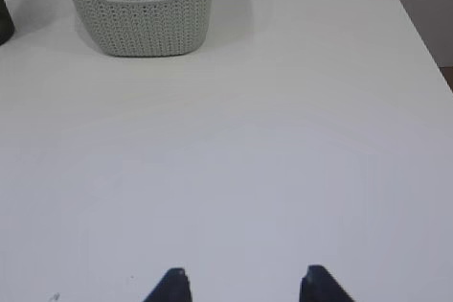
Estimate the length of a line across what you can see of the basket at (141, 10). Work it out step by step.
Physical size ≈ 13.7 cm
Edges: (78, 13), (209, 13)
Apparent size = 209 − 78 = 131 px
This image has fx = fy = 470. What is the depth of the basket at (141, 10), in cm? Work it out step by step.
Depth = focal length × physical size ÷ apparent size = 470 × 13.7 ÷ 131 = 49.2 cm
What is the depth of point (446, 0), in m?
1.47
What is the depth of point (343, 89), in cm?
50.7
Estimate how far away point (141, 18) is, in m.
0.49
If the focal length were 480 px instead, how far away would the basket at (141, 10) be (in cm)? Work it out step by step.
Depth = focal length × physical size ÷ apparent size = 480 × 13.7 ÷ 131 = 50.2 cm
